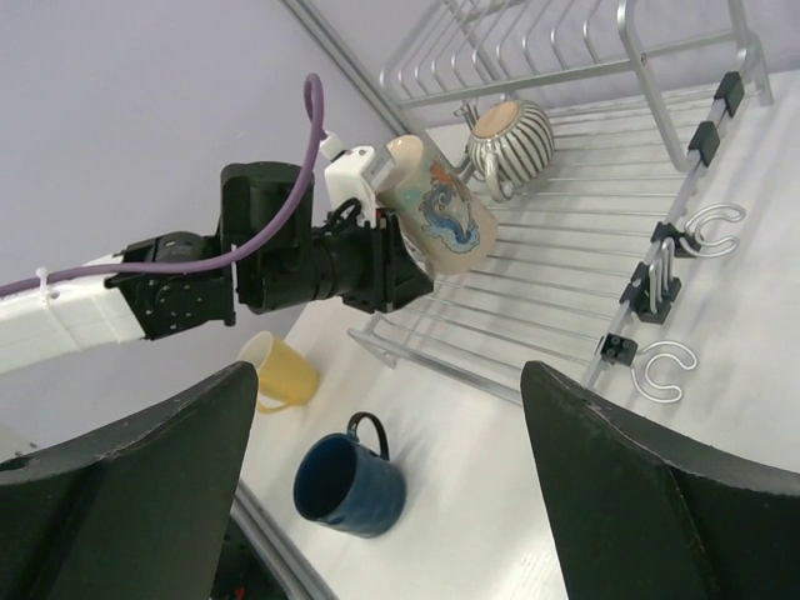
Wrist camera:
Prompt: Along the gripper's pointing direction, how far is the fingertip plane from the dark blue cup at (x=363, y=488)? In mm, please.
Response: 87 millimeters

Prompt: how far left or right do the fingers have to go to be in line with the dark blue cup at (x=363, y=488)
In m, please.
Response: left: 0.032 meters

